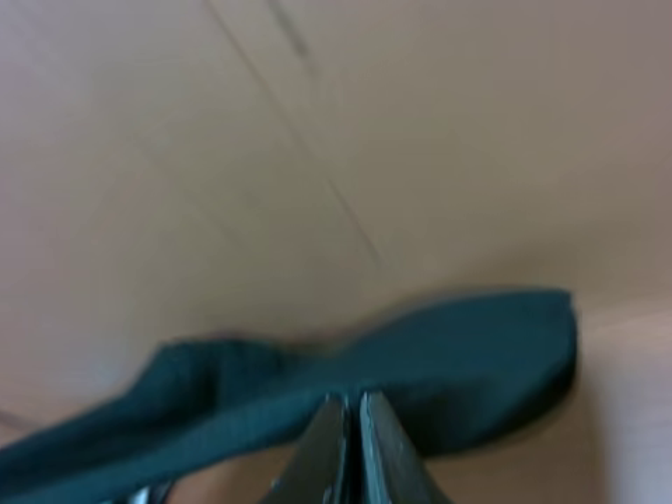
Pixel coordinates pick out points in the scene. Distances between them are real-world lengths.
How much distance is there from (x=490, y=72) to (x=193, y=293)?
0.46 meters

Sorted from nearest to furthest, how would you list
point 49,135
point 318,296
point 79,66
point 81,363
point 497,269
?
point 79,66 < point 49,135 < point 497,269 < point 318,296 < point 81,363

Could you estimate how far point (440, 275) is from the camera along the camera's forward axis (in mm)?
588

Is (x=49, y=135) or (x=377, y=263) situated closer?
(x=49, y=135)

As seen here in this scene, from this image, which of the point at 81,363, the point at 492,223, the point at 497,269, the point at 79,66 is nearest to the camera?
the point at 79,66

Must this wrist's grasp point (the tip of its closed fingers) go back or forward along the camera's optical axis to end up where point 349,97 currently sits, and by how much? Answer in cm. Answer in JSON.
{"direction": "forward", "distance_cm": 31.4}

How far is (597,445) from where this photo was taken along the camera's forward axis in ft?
1.74

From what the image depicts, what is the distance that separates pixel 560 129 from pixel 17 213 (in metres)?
0.59

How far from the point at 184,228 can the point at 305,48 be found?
265 millimetres

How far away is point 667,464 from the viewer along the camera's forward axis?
1.589 feet

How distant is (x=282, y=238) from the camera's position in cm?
54.8

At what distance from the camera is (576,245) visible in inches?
21.12

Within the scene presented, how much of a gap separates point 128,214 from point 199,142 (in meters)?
0.14

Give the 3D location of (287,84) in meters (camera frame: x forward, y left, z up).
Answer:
(0.402, 0.042, 0.148)

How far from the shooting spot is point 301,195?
498 mm

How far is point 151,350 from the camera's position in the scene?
747mm

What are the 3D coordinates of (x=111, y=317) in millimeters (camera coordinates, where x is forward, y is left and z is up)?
(680, 330, -96)

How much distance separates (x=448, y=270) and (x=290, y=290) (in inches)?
8.36

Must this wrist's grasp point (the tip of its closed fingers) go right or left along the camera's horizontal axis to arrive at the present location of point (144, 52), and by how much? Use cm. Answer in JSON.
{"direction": "left", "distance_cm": 16.4}

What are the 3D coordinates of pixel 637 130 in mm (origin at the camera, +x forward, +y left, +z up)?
(418, -288, 116)

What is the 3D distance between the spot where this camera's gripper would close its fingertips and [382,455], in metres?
0.03

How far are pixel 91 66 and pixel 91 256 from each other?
0.27m

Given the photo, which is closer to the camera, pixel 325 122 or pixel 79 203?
pixel 325 122

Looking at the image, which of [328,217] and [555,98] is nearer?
[555,98]

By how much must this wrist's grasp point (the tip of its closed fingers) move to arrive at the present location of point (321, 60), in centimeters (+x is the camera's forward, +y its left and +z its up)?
(29.1, 1.6, 19.7)

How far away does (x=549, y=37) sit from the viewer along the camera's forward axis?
36.1 cm

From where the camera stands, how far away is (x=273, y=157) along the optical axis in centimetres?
46.1
